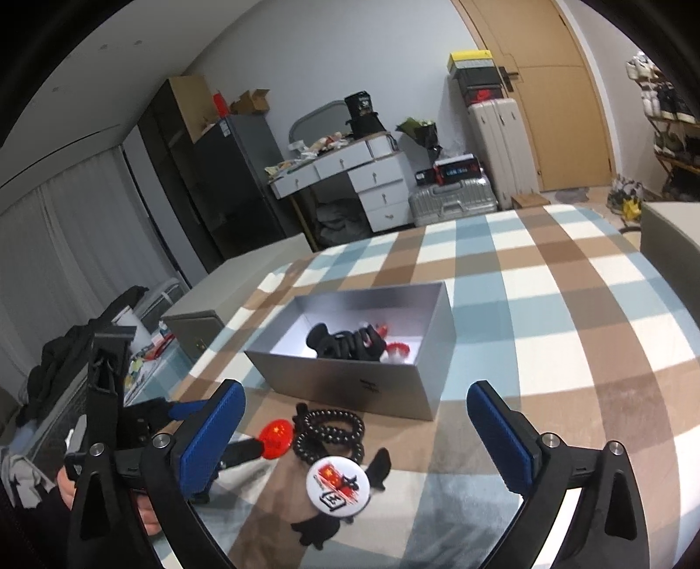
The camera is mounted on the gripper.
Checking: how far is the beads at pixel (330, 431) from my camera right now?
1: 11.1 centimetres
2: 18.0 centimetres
2: 18.0 centimetres

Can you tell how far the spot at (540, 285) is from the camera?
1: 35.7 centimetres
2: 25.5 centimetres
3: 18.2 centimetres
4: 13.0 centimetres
2: 25.5 centimetres

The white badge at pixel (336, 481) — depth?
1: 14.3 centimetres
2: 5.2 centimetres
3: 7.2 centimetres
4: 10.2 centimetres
1: 14.3 centimetres

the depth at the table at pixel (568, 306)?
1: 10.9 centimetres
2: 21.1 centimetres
2: 21.1 centimetres

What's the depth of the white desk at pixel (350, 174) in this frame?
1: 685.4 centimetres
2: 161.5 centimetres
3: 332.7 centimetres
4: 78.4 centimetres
2: 161.5 centimetres

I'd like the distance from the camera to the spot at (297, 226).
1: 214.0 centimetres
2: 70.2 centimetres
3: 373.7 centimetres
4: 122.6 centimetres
1: 214.0 centimetres

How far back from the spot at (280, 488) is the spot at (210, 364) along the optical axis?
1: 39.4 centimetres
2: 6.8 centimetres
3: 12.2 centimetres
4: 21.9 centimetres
4: 21.9 centimetres

